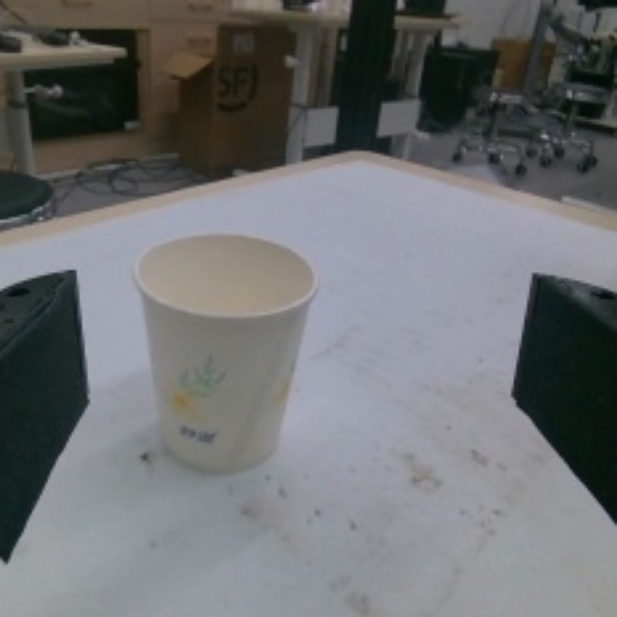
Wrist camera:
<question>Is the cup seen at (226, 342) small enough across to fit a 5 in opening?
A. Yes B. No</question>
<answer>A.</answer>
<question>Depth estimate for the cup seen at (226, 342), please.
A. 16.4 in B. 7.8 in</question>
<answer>B.</answer>
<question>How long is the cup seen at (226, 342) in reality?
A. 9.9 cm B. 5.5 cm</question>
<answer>A.</answer>
